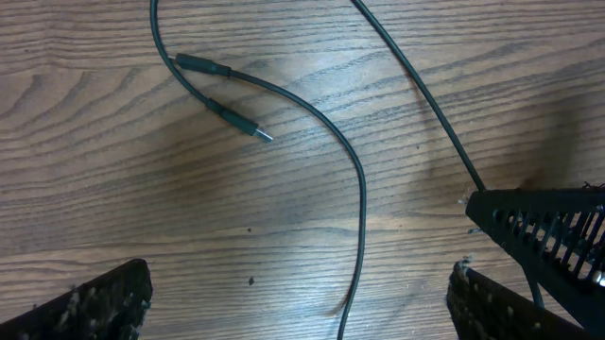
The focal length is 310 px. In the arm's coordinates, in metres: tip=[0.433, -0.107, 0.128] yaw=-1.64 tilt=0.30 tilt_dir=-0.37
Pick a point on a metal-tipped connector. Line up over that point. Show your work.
Metal-tipped connector: at (259, 132)
Going straight down, the gripper lands at: (285, 186)
Gap right in the picture: about -0.019 m
Gap up in the picture: about 0.039 m
Picture right, in the arm's axes = (cos(yaw), sin(yaw)) = (cos(-1.64), sin(-1.64)) = (-0.069, -0.998)
Picture up, in the arm's axes = (-sin(yaw), cos(yaw)) = (0.998, -0.069)
Move = gap right * picture right + gap up * picture up = -0.019 * (-0.069, -0.998) + 0.039 * (0.998, -0.069) = (0.040, 0.016) m
Target = tip + move = (0.433, -0.107) + (0.040, 0.016) = (0.473, -0.091) m
Distance to move = sqrt(0.040^2 + 0.016^2) = 0.043 m
Lined up before the move (within 0.02 m)? 0.043 >= 0.02, so no
